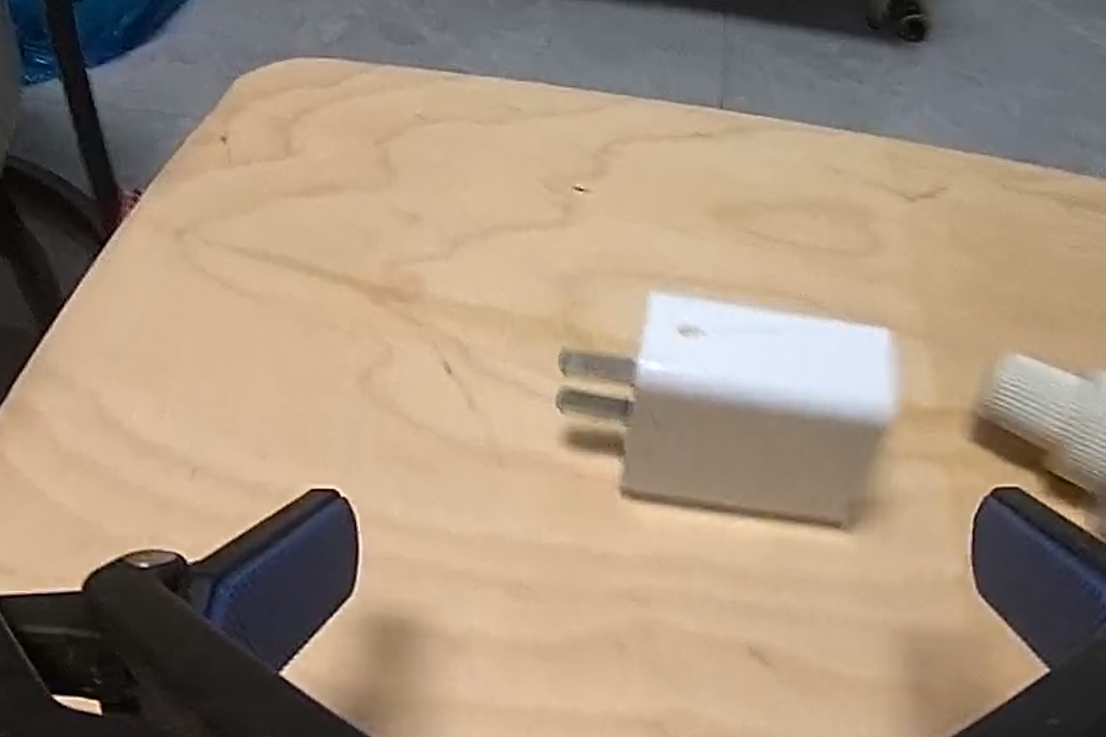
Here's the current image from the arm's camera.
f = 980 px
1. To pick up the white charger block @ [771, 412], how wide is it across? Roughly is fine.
About 4 centimeters
